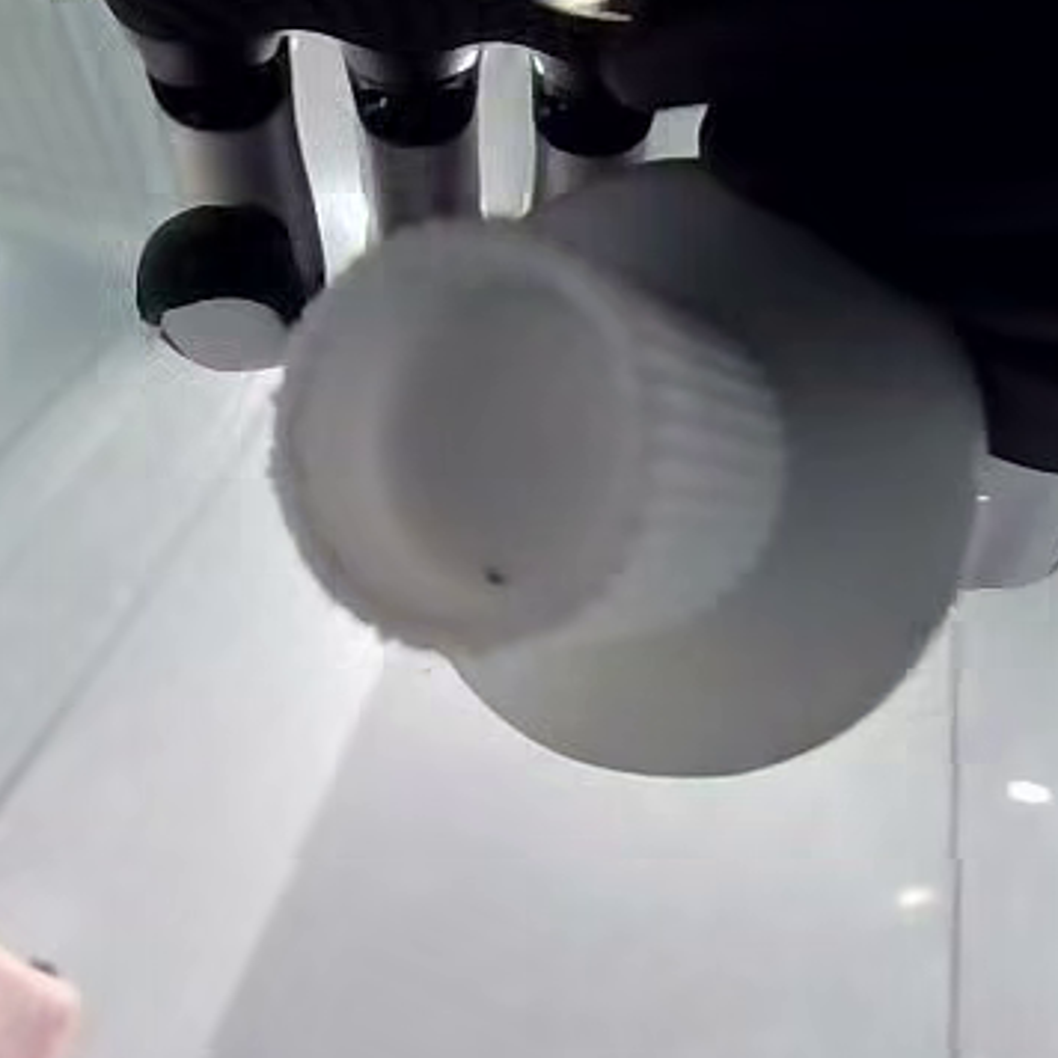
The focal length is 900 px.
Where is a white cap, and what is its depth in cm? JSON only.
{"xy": [527, 465], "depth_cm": 6.4}
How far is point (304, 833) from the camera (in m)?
1.066
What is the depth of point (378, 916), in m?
0.995
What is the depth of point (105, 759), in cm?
89.6
